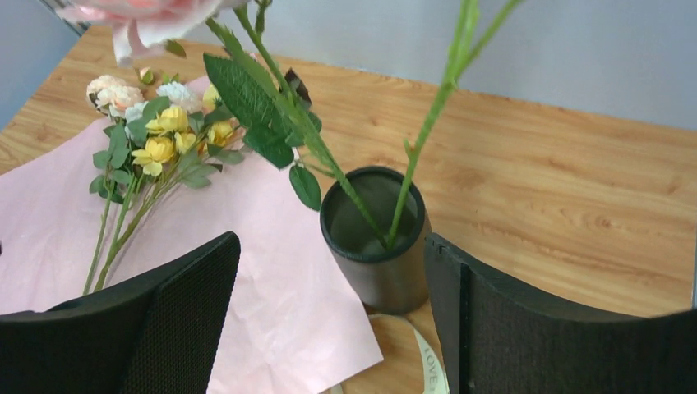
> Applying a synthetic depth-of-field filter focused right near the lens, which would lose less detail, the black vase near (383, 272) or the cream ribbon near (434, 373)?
the black vase
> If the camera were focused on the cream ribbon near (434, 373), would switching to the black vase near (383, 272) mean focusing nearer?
yes
